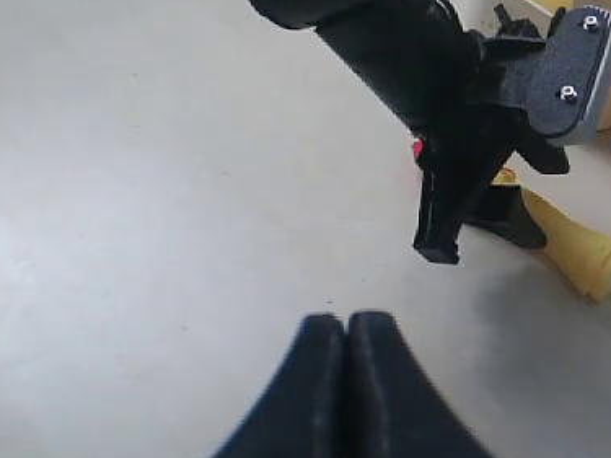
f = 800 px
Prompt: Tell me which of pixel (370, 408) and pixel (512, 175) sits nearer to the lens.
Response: Pixel (370, 408)

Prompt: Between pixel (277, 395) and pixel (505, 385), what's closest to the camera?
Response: Pixel (277, 395)

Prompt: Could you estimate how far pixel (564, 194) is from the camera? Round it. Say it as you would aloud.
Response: Fifty-seven centimetres

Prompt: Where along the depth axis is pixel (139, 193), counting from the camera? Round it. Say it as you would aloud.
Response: Fifty-five centimetres

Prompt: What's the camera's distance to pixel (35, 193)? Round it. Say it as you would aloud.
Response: Fifty-four centimetres

